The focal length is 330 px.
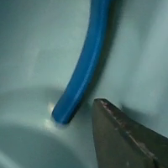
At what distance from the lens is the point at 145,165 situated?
0.082 meters

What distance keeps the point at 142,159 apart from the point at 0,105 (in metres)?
0.153

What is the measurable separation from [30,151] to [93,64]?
7.8cm

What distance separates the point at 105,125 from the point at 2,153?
11.3cm

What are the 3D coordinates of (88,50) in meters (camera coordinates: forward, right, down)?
(0.171, 0.002, -0.018)

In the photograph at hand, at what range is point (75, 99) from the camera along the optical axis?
0.180 metres

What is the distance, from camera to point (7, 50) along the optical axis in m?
0.202

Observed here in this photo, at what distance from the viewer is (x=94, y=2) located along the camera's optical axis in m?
0.166

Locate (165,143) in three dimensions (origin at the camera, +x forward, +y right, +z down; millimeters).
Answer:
(97, 22, 17)

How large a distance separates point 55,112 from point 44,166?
0.040 meters

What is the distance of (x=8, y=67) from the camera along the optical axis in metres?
0.207

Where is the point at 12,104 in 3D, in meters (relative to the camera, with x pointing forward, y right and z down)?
(0.215, -0.048, 0.014)

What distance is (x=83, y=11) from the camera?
179 mm

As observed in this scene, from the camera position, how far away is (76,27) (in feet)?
0.603

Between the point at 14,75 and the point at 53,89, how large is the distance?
29 millimetres

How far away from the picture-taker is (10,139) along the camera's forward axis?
0.223m

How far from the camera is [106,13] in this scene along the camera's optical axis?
0.166 m
